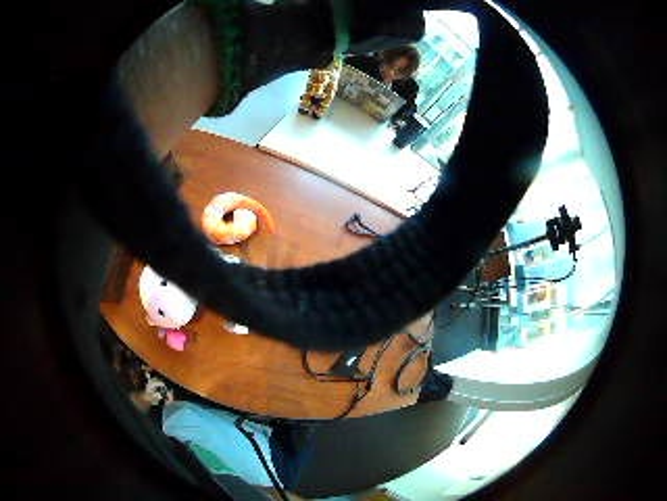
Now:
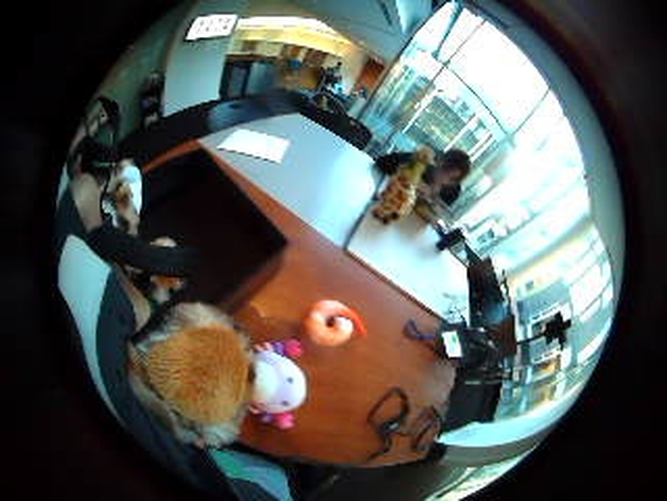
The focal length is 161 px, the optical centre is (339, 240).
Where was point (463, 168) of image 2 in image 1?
[411, 57]
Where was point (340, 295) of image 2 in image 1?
[248, 189]
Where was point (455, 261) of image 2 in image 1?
[420, 162]
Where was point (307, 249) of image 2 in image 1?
[214, 156]
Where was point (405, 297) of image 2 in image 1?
[345, 191]
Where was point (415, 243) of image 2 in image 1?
[362, 141]
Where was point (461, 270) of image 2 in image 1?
[429, 171]
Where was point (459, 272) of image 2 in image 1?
[426, 172]
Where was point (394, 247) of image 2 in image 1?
[327, 139]
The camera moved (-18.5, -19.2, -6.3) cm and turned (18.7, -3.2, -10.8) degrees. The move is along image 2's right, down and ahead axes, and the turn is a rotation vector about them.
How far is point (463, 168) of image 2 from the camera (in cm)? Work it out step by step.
In image 1: (411, 57)
Lens distortion: too large to triangulate
Depth by eye ≈ 70.0 cm
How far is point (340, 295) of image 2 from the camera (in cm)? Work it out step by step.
In image 1: (248, 189)
Lens distortion: too large to triangulate
Depth by eye ≈ 45.6 cm
